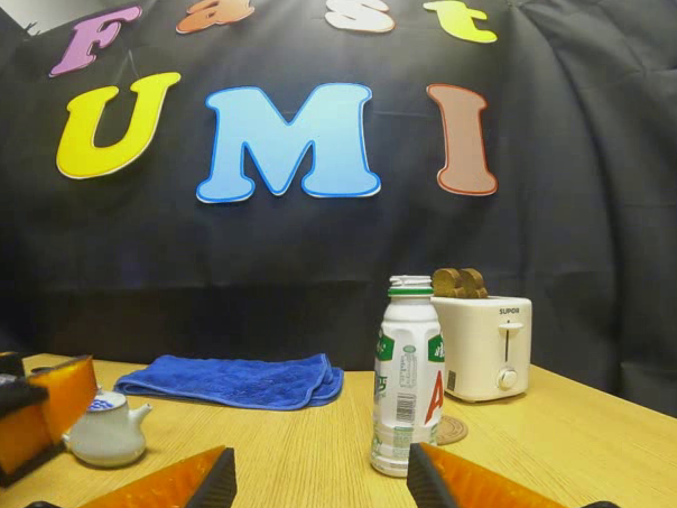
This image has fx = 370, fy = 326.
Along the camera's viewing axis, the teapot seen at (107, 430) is 24 centimeters out.
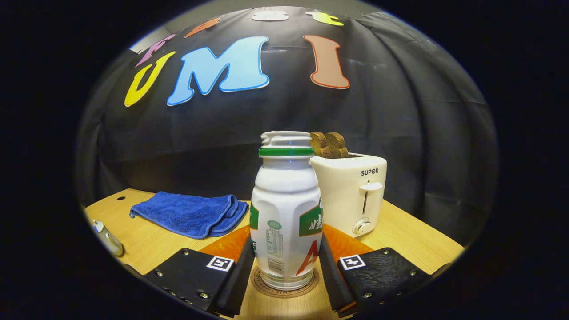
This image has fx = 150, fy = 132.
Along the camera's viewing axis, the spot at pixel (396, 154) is 40 centimeters out.
